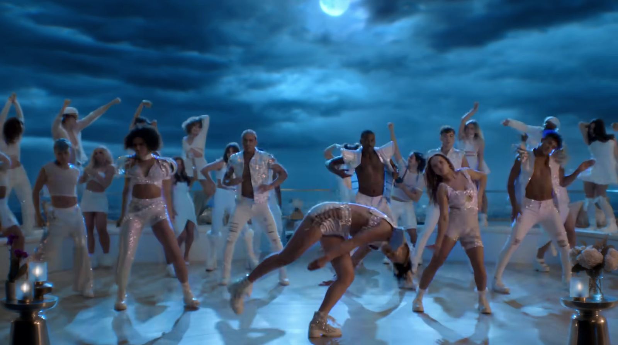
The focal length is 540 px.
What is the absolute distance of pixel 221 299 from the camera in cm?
514

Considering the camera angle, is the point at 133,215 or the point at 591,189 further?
the point at 591,189

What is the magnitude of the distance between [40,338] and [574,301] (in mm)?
3257

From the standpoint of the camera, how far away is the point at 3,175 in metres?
5.75

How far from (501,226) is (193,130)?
4646 millimetres

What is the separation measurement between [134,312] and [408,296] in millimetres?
2619

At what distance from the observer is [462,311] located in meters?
4.71

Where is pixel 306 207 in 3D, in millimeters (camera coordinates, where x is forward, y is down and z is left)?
(8086, 525, 38)

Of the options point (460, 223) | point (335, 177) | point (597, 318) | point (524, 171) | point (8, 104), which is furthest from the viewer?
point (335, 177)

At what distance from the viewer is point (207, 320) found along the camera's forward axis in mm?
4352

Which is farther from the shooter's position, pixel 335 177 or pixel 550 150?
pixel 335 177

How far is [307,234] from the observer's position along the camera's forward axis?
3658 mm

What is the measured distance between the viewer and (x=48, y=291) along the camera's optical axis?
337cm

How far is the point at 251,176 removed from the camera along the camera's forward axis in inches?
226

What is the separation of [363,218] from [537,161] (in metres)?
2.62

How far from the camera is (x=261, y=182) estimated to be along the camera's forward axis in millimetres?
5730

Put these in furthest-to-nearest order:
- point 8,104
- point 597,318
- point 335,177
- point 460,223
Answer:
point 335,177 > point 8,104 > point 460,223 > point 597,318

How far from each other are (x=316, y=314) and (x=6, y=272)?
415 centimetres

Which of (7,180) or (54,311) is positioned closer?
(54,311)

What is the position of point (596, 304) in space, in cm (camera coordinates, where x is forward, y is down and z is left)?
(326, 80, -175)

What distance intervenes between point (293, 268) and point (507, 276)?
2.71m

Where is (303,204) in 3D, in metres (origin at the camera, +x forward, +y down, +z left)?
(8.10, 0.48, 0.08)

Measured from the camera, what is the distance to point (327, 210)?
3717 mm
